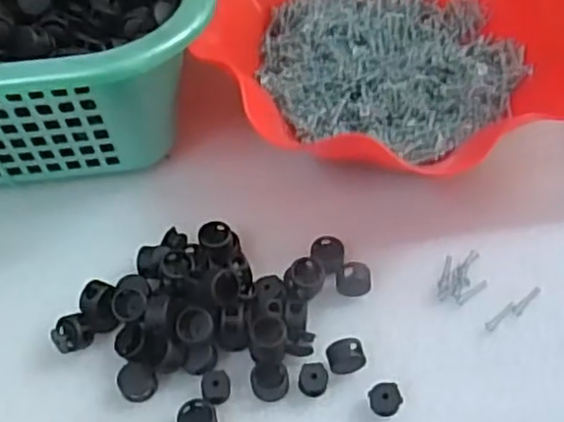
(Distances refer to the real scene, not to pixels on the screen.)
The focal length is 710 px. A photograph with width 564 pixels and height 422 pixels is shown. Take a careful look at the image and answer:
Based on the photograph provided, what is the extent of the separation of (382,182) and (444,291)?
0.071 metres

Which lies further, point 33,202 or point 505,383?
point 33,202

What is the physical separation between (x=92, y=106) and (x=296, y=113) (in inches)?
4.42

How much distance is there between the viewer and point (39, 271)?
0.369m

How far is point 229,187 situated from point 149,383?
0.122 meters

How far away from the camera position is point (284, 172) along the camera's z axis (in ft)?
1.302

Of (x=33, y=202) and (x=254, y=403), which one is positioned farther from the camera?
(x=33, y=202)

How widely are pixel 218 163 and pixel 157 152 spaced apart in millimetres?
35

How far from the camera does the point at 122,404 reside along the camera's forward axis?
12.54 inches

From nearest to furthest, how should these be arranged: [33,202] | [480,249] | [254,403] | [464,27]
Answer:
[254,403] < [480,249] < [33,202] < [464,27]

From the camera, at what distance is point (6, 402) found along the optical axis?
32.6 cm

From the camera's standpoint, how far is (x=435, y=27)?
452 mm

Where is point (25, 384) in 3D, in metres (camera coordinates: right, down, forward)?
(-0.121, 0.081, 0.330)

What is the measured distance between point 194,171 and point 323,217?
81 mm

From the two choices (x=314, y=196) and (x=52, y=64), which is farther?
(x=314, y=196)

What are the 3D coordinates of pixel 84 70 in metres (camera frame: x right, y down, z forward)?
(-0.089, -0.063, 0.321)

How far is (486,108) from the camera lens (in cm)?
39.5

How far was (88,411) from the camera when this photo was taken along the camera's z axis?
1.042 feet

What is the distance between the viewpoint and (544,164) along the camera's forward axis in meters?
0.385

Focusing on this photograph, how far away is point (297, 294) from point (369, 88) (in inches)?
5.43

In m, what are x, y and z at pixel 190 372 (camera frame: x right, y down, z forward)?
(-0.042, 0.073, 0.320)

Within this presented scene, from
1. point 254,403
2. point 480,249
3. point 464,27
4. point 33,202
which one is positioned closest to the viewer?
point 254,403

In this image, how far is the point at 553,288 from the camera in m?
0.344
